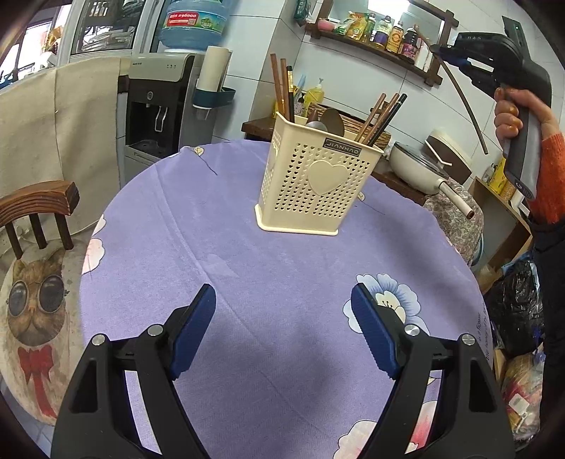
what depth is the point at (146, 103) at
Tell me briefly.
63.6 centimeters from the camera.
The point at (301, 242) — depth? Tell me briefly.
Roughly 31.1 centimeters.
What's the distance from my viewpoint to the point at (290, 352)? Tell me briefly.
Approximately 18.1 centimeters.
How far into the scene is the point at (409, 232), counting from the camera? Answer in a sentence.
It's 42.9 centimeters away.
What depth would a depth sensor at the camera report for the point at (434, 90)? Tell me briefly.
Looks like 79.0 centimeters.
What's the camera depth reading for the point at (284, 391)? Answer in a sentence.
The camera is 14.8 centimeters from the point at (284, 391).
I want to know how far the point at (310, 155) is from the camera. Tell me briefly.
Close to 24.4 centimeters.
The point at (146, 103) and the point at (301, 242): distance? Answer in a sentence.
I'd say 83.2 centimeters.
